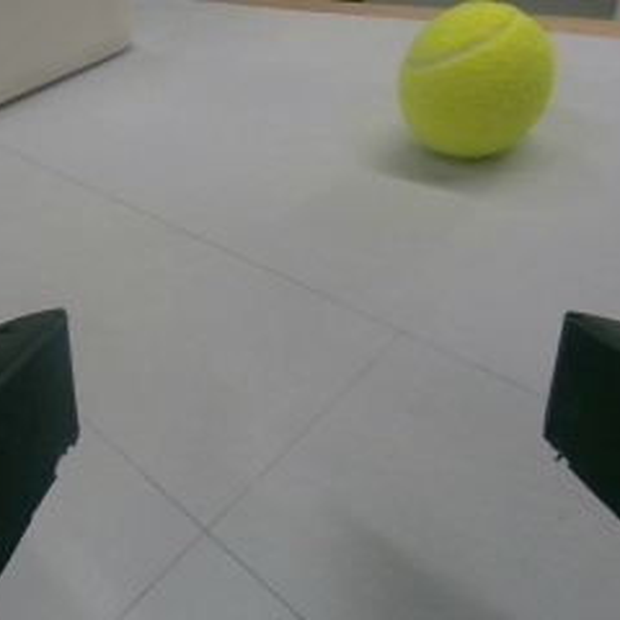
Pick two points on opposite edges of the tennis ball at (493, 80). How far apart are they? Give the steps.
Real span ≈ 6.1 cm
Endpoints: (401, 80), (551, 80)
Apparent span = 551 - 401 = 150 px
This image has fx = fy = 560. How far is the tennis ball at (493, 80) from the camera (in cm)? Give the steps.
Distance = focal length · real span / apparent span = 560 · 6.1 / 150 = 22.8 cm
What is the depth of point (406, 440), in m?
0.162
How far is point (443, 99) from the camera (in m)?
0.237
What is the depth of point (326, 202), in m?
0.260
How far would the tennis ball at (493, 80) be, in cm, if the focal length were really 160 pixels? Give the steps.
Distance = focal length · real span / apparent span = 160 · 6.1 / 150 = 6.5 cm
